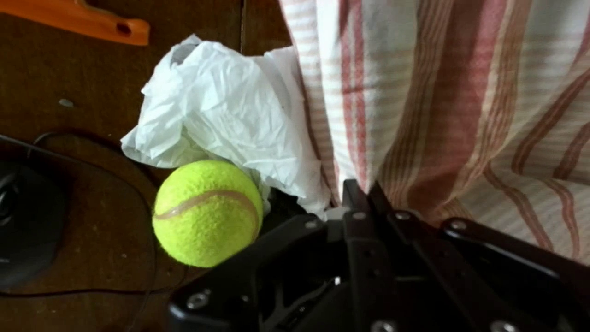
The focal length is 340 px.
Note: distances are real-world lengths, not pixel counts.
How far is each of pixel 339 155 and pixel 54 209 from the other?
184 millimetres

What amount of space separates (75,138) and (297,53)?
150 millimetres

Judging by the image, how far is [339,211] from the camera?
0.155m

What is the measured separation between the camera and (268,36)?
0.193 m

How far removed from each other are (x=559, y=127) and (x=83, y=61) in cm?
28.1

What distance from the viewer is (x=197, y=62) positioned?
0.166 meters

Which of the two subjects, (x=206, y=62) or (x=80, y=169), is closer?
(x=206, y=62)

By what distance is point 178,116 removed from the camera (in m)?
0.182

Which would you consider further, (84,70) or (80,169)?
(80,169)

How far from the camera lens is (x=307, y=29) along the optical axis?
0.165 metres

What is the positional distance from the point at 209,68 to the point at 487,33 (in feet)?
0.424

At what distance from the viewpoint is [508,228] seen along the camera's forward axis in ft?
0.620

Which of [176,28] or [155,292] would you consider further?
[155,292]

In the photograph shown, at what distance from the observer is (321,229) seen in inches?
4.69

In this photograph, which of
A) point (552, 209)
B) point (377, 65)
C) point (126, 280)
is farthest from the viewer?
point (126, 280)

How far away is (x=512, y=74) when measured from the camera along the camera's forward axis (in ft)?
0.521

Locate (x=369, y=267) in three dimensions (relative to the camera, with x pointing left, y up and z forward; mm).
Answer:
(-20, -27, 92)

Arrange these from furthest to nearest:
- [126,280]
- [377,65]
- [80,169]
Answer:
1. [126,280]
2. [80,169]
3. [377,65]

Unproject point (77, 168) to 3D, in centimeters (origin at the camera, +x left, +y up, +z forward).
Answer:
(14.4, -0.1, 22.1)

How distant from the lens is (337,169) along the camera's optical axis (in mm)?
177

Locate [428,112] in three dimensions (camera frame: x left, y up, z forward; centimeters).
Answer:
(-6.8, 2.9, 17.6)

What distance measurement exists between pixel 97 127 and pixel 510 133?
236 millimetres
